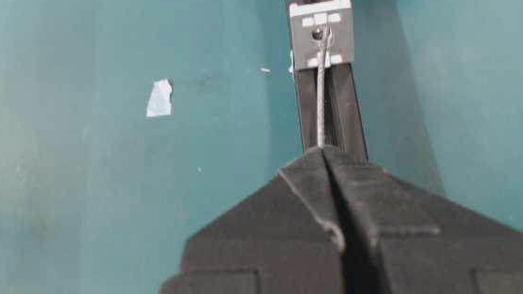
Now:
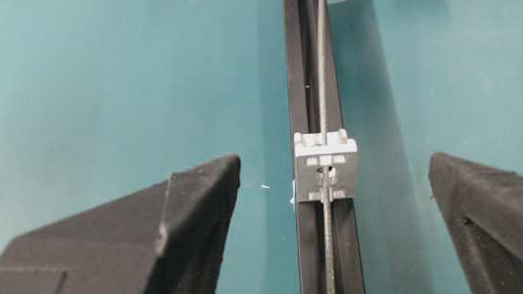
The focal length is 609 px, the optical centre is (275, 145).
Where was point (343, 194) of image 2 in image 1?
[340, 58]
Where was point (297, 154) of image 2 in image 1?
[292, 17]
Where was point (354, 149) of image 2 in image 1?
[349, 5]
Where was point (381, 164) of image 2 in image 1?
[380, 40]
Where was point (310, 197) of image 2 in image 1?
[309, 63]
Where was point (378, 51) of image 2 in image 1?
out of view
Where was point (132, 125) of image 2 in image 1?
[130, 22]
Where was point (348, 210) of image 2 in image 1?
[346, 74]
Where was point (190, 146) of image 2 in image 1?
[189, 37]
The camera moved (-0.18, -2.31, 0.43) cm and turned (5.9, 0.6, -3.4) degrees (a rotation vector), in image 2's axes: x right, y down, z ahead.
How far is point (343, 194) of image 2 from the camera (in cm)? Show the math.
Same point in image 1: (340, 58)
Lens distortion: small
With the camera's turn undone = (340, 58) rotated by (-5.9, -0.6, 3.4) degrees = (336, 125)
Disparity in y = 125 − 194 = -69 px
Pixels from centre = 125 − 145 = -20 px
Depth = (focal length × move down − pixels from centre × move ahead) / disparity = (609 × (-2.31) − (-20) × 0.43) / (-69) = (-1406.79 − (-8.6)) / (-69) = -1398.19 / (-69) = 20.3 cm
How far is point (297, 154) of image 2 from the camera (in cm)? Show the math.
Same point in image 1: (292, 17)
Lens distortion: small
With the camera's turn undone = (292, 17) rotated by (-5.9, -0.6, 3.4) degrees = (291, 82)
Disparity in y = 82 − 154 = -72 px
Pixels from centre = 82 − 145 = -63 px
Depth = (focal length × move down − pixels from centre × move ahead) / disparity = (609 × (-2.31) − (-63) × 0.43) / (-72) = (-1406.79 − (-27.09)) / (-72) = -1379.7 / (-72) = 19.2 cm
